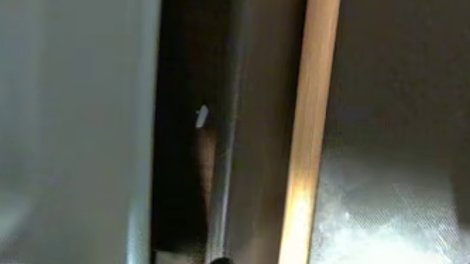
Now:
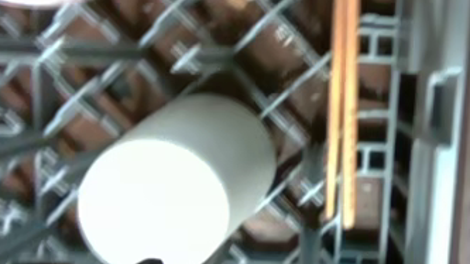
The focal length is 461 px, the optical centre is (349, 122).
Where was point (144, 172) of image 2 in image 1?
out of view
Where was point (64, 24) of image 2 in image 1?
out of view
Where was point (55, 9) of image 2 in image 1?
out of view
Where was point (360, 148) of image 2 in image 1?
out of view
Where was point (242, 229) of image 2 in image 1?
out of view
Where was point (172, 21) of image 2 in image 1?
out of view
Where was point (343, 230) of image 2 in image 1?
out of view
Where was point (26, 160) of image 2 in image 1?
out of view
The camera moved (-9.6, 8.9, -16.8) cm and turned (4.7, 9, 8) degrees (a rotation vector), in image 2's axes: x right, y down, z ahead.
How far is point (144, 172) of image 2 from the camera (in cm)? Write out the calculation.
In image 1: out of view, so can't triangulate
Estimated depth ≈ 17.3 cm
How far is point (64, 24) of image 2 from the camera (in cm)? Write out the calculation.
In image 1: out of view, so can't triangulate
Estimated depth ≈ 25.3 cm
